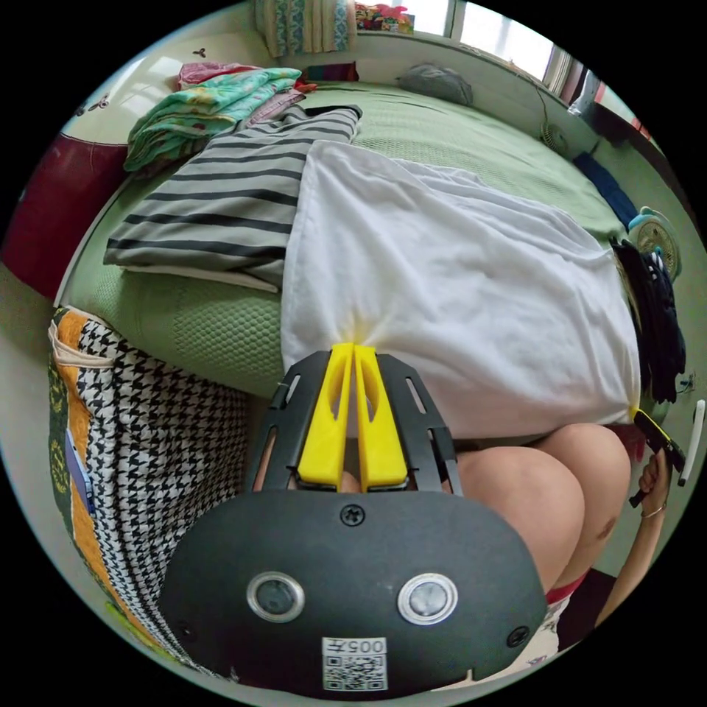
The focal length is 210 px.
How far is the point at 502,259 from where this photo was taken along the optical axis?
218mm

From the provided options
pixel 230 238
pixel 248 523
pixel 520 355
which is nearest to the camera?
pixel 248 523

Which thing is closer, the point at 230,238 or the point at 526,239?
the point at 230,238

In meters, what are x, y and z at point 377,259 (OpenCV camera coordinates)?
(0.021, -0.103, 0.204)

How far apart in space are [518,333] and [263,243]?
1.027 ft

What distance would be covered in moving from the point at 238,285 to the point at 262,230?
0.224 feet

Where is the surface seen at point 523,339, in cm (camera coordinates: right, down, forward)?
(20.6, -2.1, 20.6)

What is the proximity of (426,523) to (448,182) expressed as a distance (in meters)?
0.381

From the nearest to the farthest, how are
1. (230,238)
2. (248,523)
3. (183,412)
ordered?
(248,523), (230,238), (183,412)

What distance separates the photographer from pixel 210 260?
0.575 ft

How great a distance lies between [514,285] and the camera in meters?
0.214

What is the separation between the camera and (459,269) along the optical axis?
216 millimetres

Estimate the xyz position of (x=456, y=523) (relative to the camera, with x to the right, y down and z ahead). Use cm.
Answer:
(2.8, 4.7, 4.3)

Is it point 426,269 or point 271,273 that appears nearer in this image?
point 271,273

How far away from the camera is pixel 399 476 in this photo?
0.205ft

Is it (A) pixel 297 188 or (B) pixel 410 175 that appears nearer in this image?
(A) pixel 297 188

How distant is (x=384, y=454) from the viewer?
69 mm

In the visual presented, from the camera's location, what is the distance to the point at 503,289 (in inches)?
8.42

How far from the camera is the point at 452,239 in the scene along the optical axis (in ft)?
0.709

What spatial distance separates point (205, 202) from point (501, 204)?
1.414 feet

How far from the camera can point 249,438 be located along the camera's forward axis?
25.30 inches

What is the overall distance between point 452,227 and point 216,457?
27.69 inches

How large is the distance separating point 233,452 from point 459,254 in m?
0.750
